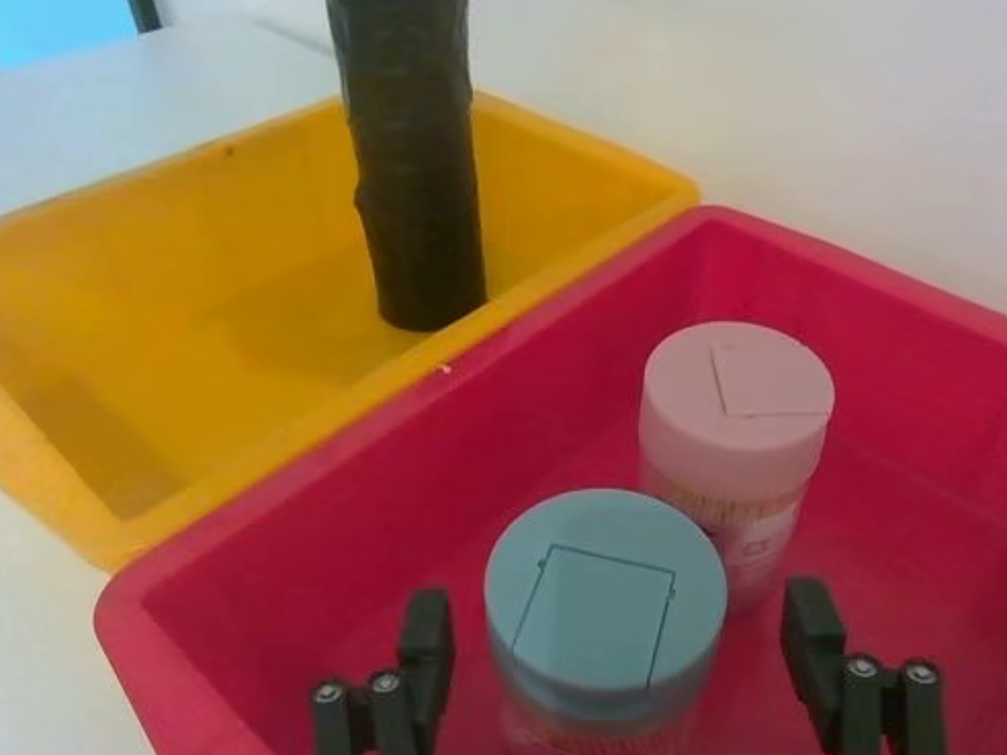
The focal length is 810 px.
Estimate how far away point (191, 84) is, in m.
0.547
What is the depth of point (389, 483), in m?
0.228
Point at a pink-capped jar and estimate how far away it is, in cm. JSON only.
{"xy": [735, 406], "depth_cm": 20.6}
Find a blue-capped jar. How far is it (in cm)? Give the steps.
Position in the image: (604, 588)
Endpoints: (489, 636), (720, 625)
Apparent span = sqrt((720 - 489)^2 + (636 - 625)^2) = 231 px
Actual span: about 4.6 cm
Depth = focal length * actual span / apparent span = 810 * 4.6 / 231 = 16.1 cm
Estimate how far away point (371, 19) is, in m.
0.262
